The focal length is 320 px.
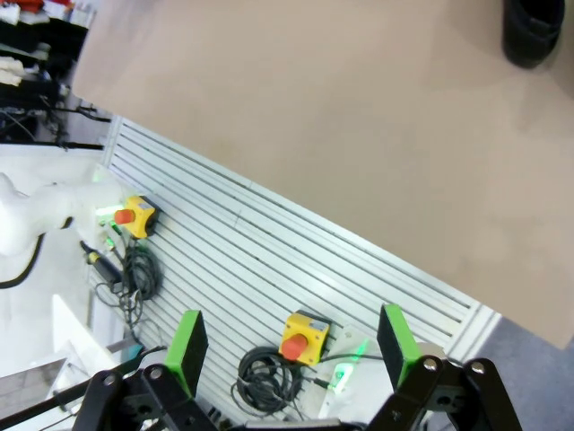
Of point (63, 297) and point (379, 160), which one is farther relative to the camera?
point (63, 297)

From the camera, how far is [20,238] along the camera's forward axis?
0.519 metres

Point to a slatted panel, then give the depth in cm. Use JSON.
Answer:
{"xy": [268, 261], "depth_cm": 64.3}

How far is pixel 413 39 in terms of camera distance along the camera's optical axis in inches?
14.14

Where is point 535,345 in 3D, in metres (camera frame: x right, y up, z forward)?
(1.060, -0.524, 1.023)

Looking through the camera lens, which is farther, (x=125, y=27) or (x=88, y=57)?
(x=88, y=57)

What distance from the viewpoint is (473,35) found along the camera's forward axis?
32.3 cm

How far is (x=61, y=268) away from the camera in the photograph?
1.844m

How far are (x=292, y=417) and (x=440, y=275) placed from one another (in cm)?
48.0

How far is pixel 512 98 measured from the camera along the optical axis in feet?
1.030

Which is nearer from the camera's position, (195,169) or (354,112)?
(354,112)

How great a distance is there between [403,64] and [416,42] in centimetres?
3.7

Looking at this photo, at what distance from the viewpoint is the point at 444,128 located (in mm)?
359

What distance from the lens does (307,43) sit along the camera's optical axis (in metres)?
0.422

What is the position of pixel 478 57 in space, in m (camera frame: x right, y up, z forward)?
(0.243, 0.208, 0.326)

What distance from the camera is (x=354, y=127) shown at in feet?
1.342

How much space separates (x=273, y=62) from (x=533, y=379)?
1.567m

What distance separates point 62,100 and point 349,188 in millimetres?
3045
